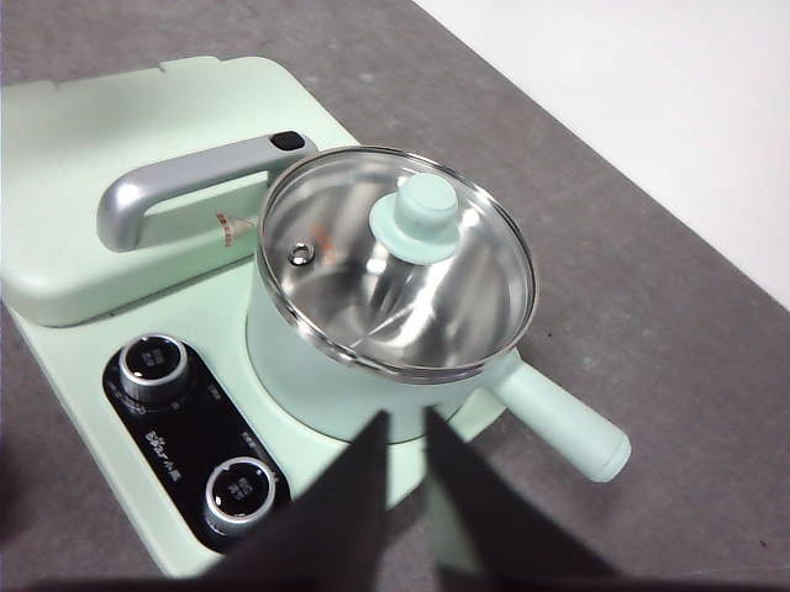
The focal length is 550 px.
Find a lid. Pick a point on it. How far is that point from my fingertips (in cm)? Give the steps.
Where the fingertips would meet: pixel (409, 427), depth: about 12.3 cm
Lid: pixel (385, 296), depth: about 34.5 cm
Ahead = object depth - fingertip depth = 34.5 - 12.3 = 22.2 cm
Right of the fingertips: about -1.3 cm
Down from the fingertips: about -2.8 cm
Distance = sqrt(ahead^2 + right^2 + down^2) = sqrt(22.2^2 + (-1.3)^2 + (-2.8)^2) = 22.4 cm
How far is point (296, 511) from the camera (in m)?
0.081
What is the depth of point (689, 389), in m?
0.504
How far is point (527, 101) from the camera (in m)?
0.733
